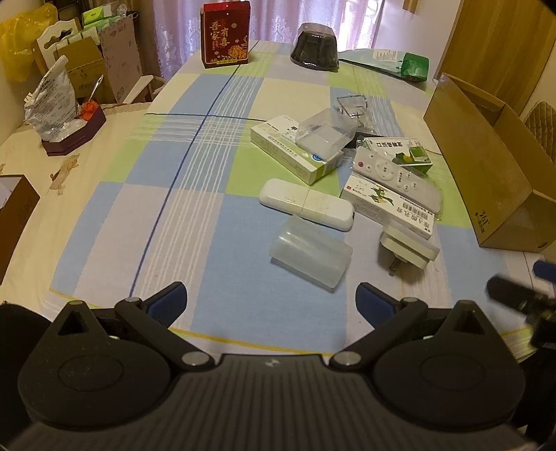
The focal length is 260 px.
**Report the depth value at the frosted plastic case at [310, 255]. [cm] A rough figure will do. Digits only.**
25

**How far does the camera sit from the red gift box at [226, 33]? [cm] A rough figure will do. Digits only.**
46

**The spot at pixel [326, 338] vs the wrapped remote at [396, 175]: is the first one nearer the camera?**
Yep

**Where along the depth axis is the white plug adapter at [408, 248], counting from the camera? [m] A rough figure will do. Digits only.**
0.23

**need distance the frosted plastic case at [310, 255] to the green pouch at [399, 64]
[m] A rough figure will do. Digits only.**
0.65

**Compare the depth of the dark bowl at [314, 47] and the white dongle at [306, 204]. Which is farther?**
dark bowl

